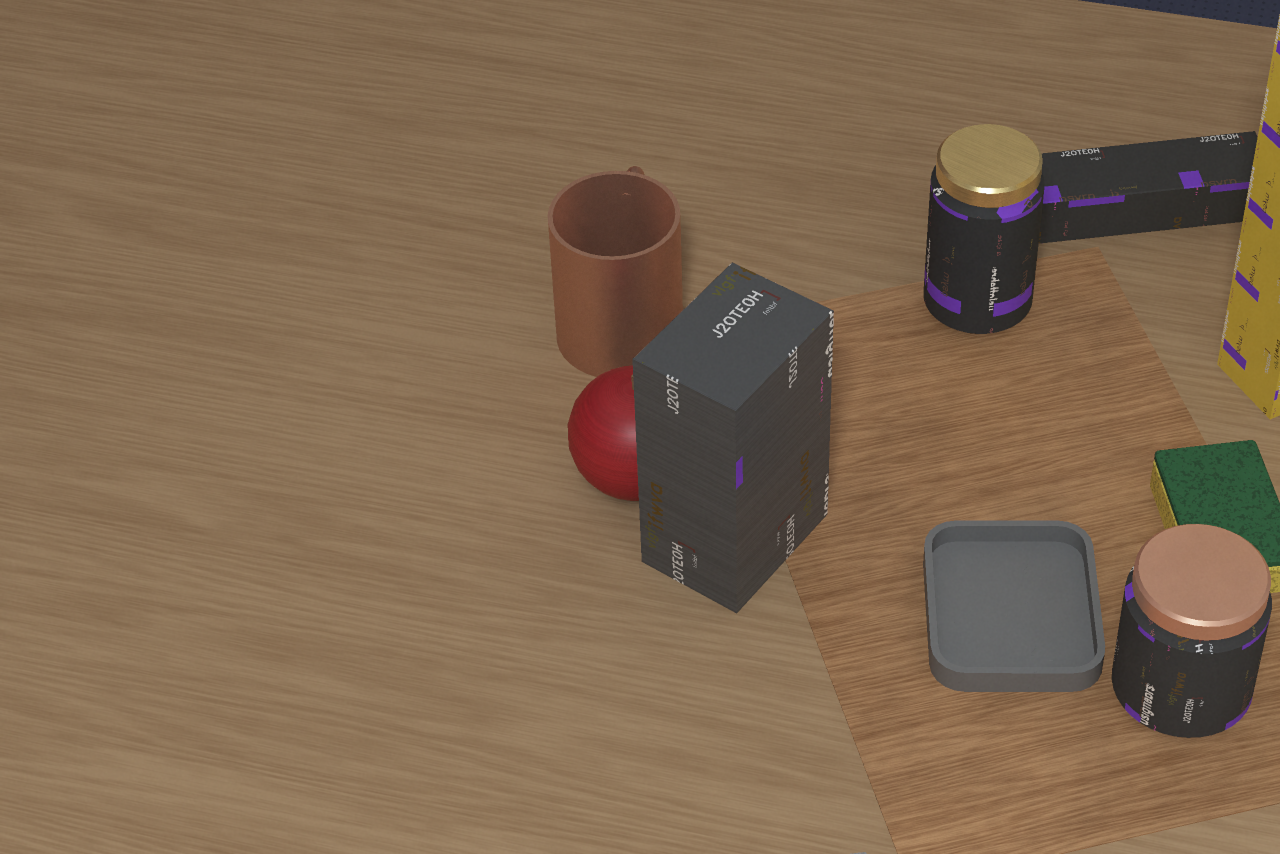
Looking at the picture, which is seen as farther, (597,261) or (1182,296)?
(1182,296)

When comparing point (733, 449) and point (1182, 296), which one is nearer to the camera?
point (733, 449)

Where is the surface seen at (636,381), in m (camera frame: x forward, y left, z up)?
(1.426, 0.002, 0.024)

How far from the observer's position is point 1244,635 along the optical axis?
138.2cm

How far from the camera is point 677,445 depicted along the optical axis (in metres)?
1.439

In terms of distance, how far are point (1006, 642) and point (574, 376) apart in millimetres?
327

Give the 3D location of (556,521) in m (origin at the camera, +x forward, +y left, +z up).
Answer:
(1.560, 0.049, -0.055)

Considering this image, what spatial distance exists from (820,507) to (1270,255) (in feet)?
0.967

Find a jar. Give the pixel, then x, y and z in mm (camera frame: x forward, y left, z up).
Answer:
(1192, 630), at (1372, -283, -104)

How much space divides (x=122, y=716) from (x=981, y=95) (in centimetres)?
72.8

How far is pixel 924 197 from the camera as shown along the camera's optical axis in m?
1.745

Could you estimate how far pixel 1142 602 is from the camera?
138.7cm

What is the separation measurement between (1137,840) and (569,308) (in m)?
0.469

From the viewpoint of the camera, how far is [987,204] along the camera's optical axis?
1.574m

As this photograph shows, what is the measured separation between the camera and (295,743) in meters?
1.455

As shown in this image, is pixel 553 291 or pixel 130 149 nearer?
pixel 553 291

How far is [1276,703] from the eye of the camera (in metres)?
1.452

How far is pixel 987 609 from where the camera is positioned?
1.500 meters

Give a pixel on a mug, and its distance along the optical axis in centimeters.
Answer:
(613, 288), 158.3 centimeters
